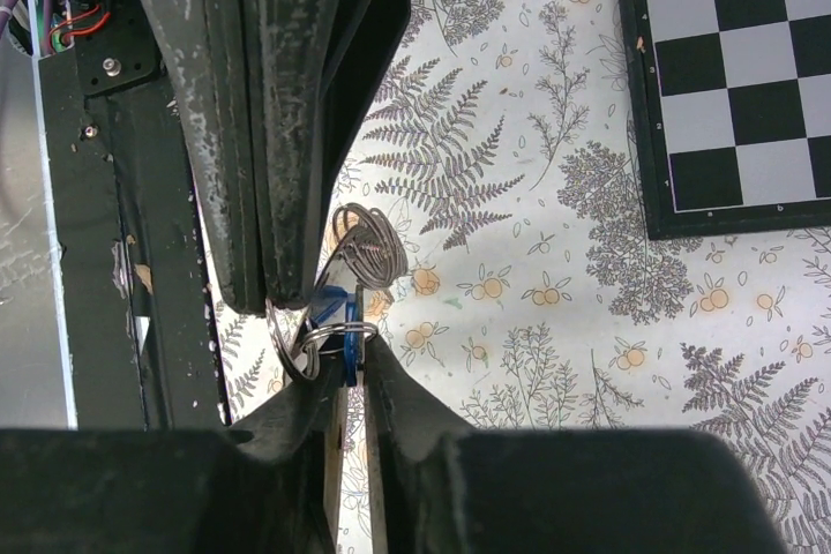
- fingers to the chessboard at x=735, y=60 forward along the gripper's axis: 8.1 inches
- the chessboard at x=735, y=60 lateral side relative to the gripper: Right
